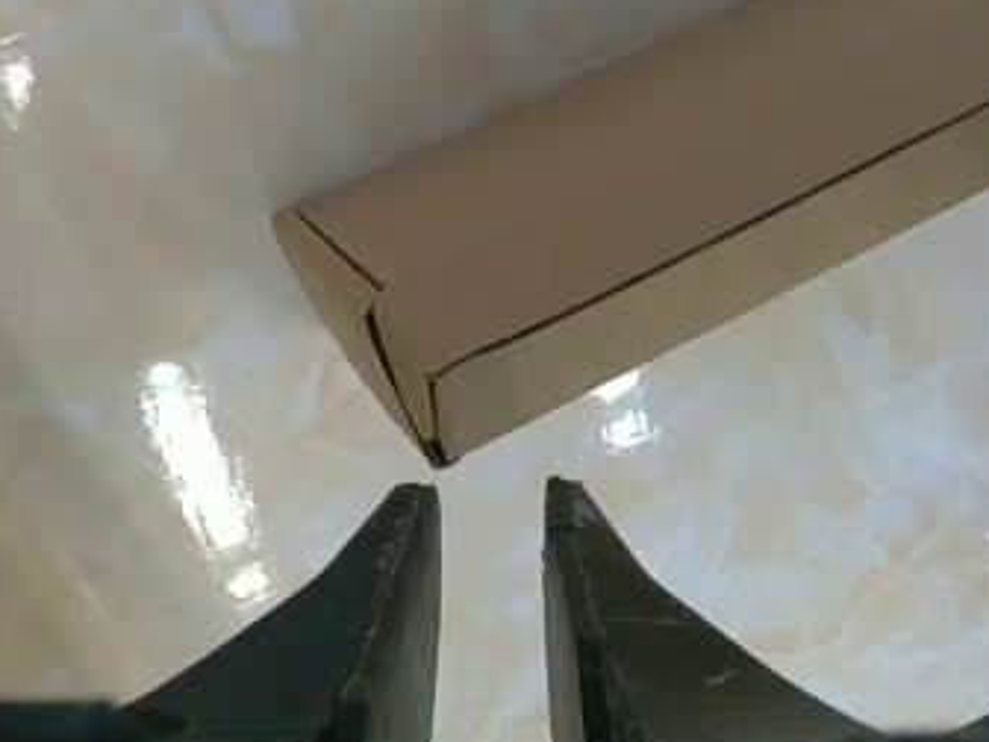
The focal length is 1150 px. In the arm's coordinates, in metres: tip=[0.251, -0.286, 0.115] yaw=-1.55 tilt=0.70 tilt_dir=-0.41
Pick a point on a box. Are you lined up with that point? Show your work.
Box: at (534, 257)
Going straight down, the gripper lands at: (333, 345)
Offset right in the image: about 0.011 m
Offset up in the image: about 0.031 m
Image right, in the arm's axes = (cos(yaw), sin(yaw)) = (cos(-1.55), sin(-1.55)) = (0.021, -1.000)
Image up, in the arm's axes = (-sin(yaw), cos(yaw)) = (1.000, 0.021)
Move = offset right * image right + offset up * image up = 0.011 * (0.021, -1.000) + 0.031 * (1.000, 0.021) = (0.031, -0.010) m
Goal = tip + move = (0.251, -0.286) + (0.031, -0.010) = (0.282, -0.296) m
Distance to move = sqrt(0.031^2 + (-0.010)^2) = 0.033 m
Lined up (within 0.02 m)? 0.033 >= 0.02, so no
